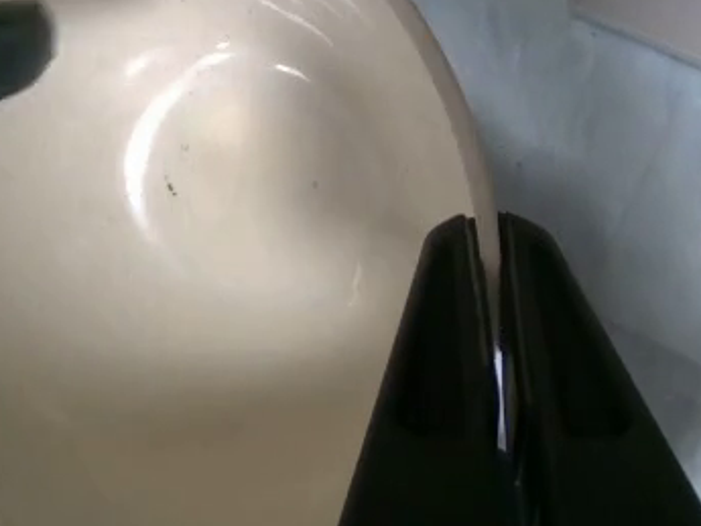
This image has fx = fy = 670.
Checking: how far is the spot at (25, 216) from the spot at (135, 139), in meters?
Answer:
Approx. 0.034m
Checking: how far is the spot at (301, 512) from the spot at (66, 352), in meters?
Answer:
Approx. 0.078m
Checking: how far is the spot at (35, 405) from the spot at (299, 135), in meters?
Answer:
Approx. 0.095m
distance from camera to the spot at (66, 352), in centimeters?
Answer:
Approx. 18.5cm
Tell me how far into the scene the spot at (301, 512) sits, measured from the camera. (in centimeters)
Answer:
Approx. 15.2cm
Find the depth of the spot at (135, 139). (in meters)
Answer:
Approx. 0.188m
